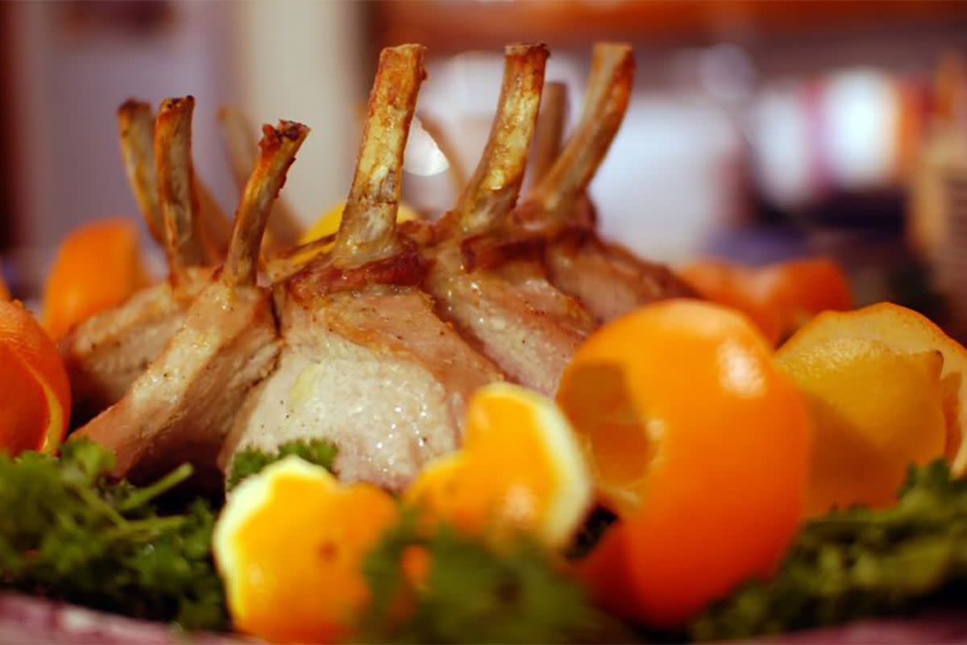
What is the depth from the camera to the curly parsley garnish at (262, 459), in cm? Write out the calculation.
Edge pixels: (229, 471), (338, 451)
True span across the view: about 3.0 cm
Span in the image = sqrt((338 - 229)^2 + (471 - 451)^2) = 111 px
Focal length: about 2400 px
Depth = focal length * true span / span in the image = 2400 * 3.0 / 111 = 64.9 cm
